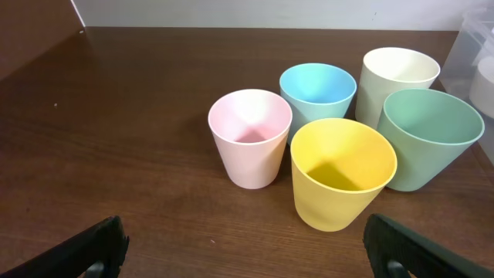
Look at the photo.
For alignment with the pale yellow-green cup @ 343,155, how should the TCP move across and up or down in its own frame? Shift 8.9 cm right and 4.3 cm down.
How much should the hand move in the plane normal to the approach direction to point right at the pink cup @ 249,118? It's 0.2 cm right and 2.6 cm down in the gripper's frame.
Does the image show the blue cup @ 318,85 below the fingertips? No.
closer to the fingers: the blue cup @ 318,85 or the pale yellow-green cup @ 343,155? The pale yellow-green cup, it's closer.
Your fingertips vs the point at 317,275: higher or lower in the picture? The fingertips are higher in the picture.
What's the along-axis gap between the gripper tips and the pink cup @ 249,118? Approx. 18.1 cm.
